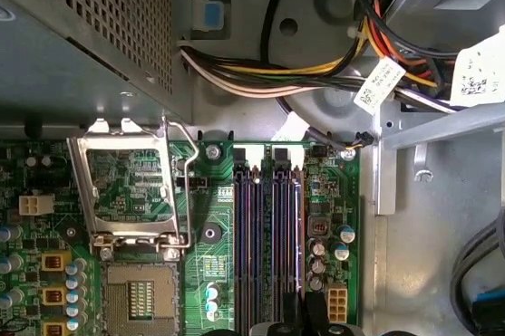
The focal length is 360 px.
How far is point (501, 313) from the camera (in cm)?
19.4
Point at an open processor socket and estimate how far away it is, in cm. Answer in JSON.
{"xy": [140, 296], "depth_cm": 19.3}
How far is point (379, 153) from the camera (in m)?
0.197
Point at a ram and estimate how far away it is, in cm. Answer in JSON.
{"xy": [297, 237], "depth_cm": 18.4}
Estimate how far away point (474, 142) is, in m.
0.209
